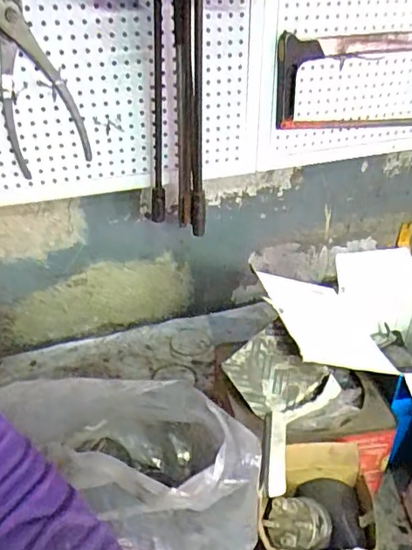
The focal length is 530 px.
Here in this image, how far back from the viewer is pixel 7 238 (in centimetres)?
79.3

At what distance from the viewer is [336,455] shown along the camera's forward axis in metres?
0.536

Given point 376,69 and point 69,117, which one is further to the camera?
point 376,69

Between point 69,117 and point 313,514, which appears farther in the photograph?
point 69,117

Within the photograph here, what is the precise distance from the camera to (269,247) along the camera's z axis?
0.975 m

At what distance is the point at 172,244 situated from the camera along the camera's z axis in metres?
0.900

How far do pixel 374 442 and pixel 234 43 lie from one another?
0.539 m

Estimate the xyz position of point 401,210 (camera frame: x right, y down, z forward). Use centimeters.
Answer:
(38.2, -12.4, 105.0)

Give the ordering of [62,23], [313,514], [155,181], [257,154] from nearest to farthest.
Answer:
1. [313,514]
2. [62,23]
3. [155,181]
4. [257,154]

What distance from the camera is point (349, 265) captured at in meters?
0.726

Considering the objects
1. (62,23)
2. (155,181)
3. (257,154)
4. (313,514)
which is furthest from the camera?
(257,154)

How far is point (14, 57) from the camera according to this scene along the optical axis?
650 millimetres

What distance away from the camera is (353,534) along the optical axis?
49.6 centimetres

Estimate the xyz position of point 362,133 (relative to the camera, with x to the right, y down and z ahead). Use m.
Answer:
(0.252, -0.227, 0.874)

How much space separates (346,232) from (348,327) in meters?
0.313

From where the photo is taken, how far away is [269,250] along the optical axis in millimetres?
977

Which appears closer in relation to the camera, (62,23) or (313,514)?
(313,514)

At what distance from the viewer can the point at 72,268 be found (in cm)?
86.0

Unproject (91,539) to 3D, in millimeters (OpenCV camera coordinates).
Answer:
(-71, 164, 322)

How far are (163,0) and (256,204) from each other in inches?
14.60

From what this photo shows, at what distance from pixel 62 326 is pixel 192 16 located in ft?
1.733

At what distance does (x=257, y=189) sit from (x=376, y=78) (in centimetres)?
24.3

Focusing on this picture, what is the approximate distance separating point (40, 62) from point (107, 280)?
1.172 ft
